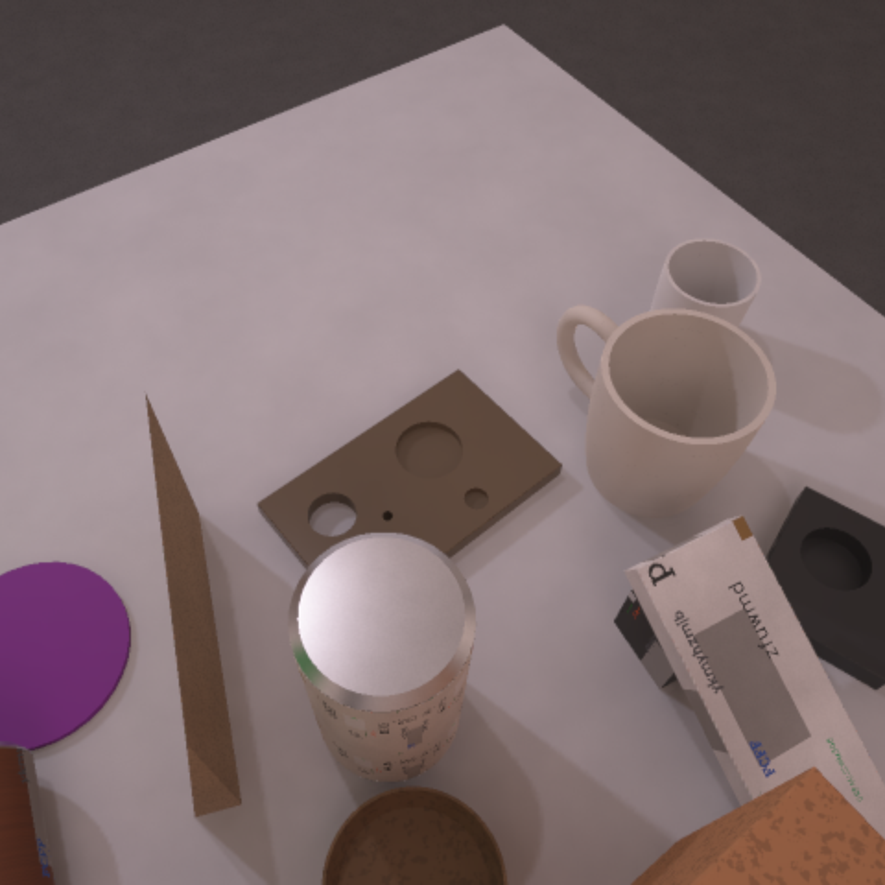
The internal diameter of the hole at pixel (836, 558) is 3.5 centimetres.
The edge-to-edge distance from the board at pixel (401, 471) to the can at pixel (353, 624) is 0.9 centimetres.
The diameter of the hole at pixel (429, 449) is 3.7 centimetres.
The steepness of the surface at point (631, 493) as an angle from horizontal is 82°.
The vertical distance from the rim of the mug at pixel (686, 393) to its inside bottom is 8.0 centimetres.
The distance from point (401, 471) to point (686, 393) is 16.1 centimetres.
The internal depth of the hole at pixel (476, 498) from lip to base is 0.4 centimetres.
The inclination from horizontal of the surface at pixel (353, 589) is 0°.
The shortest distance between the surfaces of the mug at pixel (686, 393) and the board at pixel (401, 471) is 1.3 centimetres.
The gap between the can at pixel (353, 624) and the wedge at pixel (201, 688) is 4.0 centimetres.
